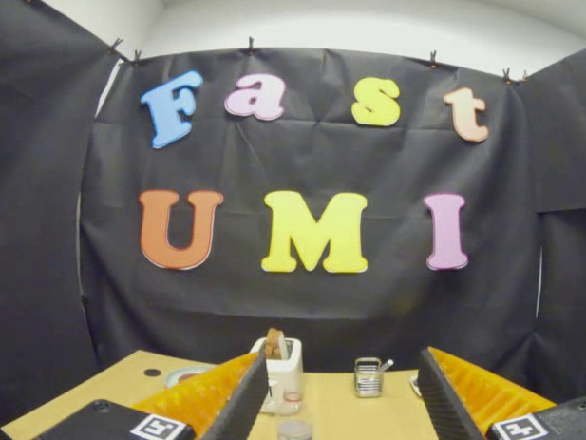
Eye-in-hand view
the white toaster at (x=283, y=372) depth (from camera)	59 centimeters.
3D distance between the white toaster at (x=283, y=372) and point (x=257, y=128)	91 centimeters.
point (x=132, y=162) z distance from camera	111 centimeters.
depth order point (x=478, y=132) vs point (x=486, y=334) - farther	Point (x=478, y=132).
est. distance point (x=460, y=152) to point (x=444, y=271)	52 centimeters.
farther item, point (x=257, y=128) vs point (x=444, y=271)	Point (x=257, y=128).
